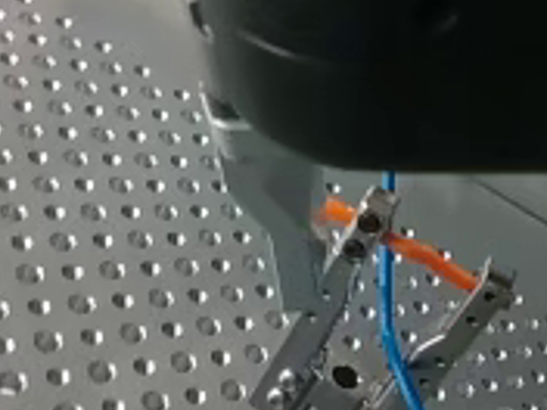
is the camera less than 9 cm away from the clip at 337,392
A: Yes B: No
B
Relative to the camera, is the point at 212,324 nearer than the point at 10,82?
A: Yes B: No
A
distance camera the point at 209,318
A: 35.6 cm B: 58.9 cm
A
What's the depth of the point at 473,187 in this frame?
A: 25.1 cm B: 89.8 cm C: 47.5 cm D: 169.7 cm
C
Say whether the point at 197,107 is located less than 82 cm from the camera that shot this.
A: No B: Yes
B
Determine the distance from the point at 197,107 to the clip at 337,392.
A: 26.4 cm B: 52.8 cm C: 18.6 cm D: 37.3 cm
A
